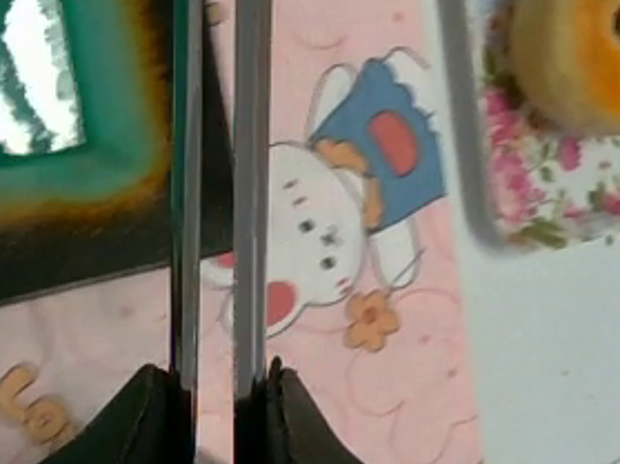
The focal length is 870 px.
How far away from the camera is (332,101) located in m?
0.337

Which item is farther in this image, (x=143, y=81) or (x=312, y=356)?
(x=312, y=356)

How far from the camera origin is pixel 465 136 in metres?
0.370

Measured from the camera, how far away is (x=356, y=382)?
35.2 centimetres

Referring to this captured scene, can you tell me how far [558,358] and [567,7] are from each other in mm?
158

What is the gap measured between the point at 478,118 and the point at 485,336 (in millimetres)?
94

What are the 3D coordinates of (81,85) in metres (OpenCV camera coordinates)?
(-0.074, -0.047, 0.281)

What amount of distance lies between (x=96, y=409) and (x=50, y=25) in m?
0.130

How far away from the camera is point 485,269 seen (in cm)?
38.2

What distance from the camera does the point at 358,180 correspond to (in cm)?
34.5

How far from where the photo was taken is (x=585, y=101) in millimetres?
352

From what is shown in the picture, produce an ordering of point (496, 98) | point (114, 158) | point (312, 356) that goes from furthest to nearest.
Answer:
point (496, 98)
point (312, 356)
point (114, 158)

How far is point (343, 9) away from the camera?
33.7 cm

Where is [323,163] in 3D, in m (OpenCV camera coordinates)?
(0.005, -0.026, 0.337)

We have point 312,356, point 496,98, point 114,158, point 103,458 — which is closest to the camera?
point 103,458

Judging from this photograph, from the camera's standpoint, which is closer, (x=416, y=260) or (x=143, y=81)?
(x=143, y=81)

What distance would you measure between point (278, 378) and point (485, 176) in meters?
0.252

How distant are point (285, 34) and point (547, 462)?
23.3cm

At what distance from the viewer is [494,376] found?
0.389m

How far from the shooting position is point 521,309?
0.394 metres

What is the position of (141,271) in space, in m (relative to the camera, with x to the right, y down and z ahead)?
(-0.056, 0.013, 0.288)

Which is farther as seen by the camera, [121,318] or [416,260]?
[416,260]

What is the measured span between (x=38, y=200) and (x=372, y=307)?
0.463ft
